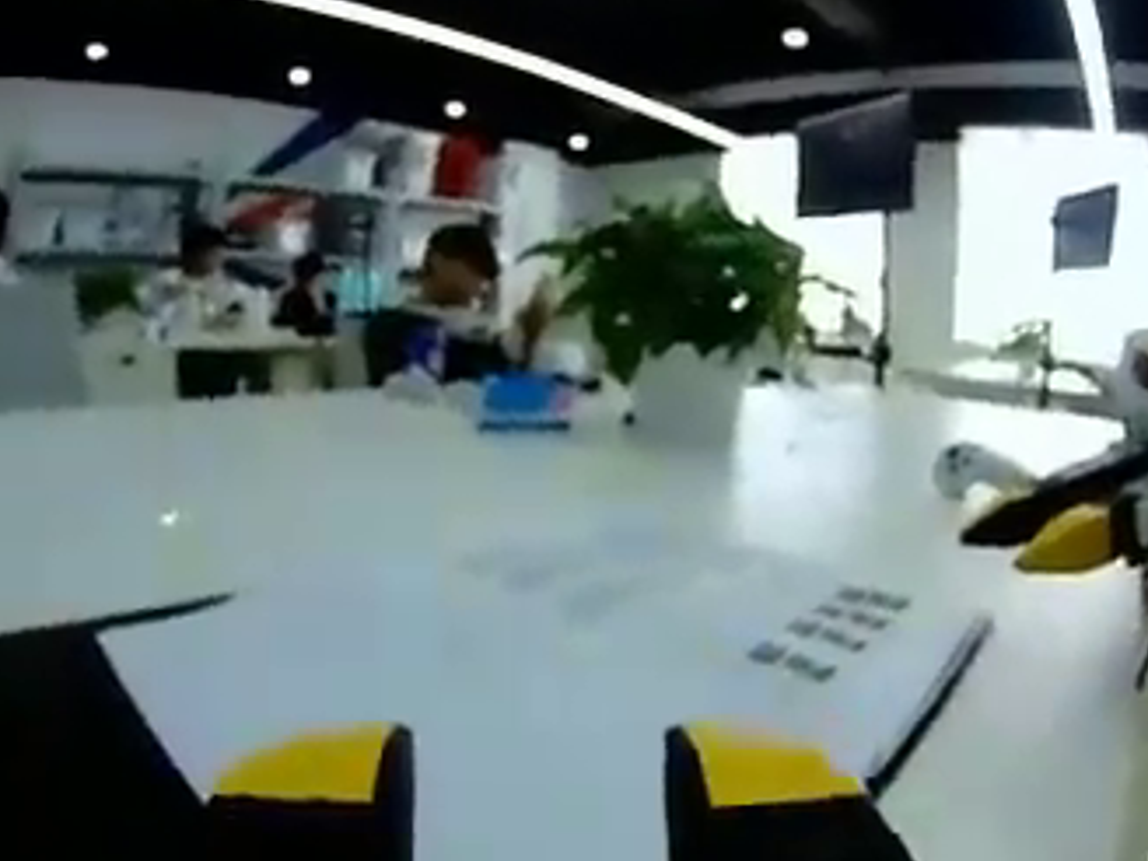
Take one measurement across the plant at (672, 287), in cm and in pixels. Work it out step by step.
Real size: about 29.0 cm
Edge pixels: (561, 303), (804, 269)
Size in pixels = sqrt((804 - 561)^2 + (303 - 269)^2) = 245 px
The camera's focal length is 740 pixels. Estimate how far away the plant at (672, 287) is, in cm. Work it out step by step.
Depth = focal length * real size / size in pixels = 740 * 29.0 / 245 = 87.6 cm
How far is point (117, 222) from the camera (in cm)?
438.8
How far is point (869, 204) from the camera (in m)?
2.018
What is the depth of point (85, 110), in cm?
412.3
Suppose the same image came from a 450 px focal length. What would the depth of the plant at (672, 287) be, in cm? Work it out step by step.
Depth = focal length * real size / size in pixels = 450 * 29.0 / 245 = 53.3 cm
